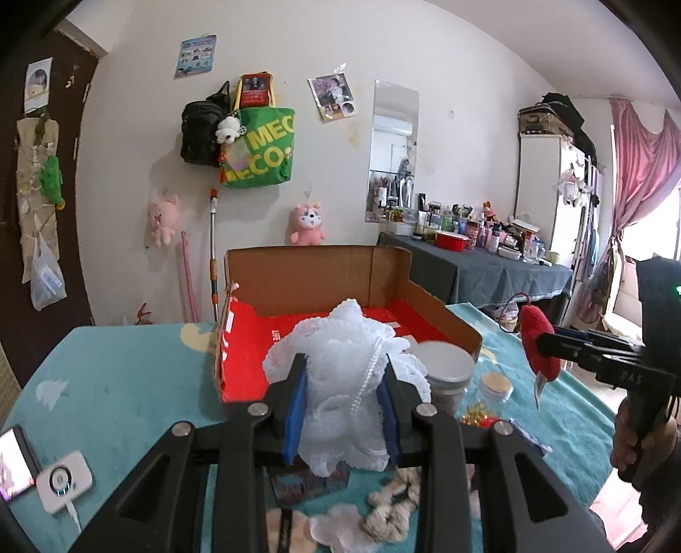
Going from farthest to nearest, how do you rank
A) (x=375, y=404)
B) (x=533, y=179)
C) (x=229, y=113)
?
(x=533, y=179) > (x=229, y=113) > (x=375, y=404)

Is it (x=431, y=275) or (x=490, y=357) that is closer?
(x=490, y=357)

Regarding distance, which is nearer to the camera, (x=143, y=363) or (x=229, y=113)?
(x=143, y=363)

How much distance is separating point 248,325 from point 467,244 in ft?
4.054

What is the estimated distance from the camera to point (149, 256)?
112.5 centimetres

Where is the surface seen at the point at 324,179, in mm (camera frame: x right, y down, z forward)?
(-86, -607, 1275)

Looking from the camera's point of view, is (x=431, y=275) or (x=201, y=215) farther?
(x=201, y=215)

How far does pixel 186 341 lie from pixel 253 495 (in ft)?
1.443

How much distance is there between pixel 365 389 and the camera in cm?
9.7

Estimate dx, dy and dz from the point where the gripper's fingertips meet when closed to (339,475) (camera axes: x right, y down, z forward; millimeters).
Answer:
(-1, 115, 50)

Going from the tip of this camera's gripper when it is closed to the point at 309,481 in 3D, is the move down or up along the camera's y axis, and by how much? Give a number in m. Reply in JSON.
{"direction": "down", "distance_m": 0.113}

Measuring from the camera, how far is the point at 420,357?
0.652 feet

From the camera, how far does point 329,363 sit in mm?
105

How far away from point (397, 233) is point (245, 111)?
3.319 feet

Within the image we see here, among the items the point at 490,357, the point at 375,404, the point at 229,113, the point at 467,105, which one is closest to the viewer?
the point at 375,404

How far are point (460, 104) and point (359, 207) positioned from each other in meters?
1.074

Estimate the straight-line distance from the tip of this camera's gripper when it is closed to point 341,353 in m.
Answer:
0.025

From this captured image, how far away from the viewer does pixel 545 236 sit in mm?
1452

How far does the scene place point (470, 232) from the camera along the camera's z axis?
49.95 inches

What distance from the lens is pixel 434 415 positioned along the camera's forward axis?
0.228ft

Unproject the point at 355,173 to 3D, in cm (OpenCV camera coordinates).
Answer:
(7.7, -66.1, 130.5)

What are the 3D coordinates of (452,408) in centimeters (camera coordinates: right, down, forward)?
(9.3, 9.4, 18.9)

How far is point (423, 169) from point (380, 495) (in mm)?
1611

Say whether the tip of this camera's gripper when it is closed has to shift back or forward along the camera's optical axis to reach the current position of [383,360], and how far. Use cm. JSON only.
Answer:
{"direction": "back", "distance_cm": 2.5}

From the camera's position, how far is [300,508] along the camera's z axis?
0.173 metres

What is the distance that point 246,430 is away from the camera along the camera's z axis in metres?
0.063

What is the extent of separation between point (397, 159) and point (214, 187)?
1013 millimetres
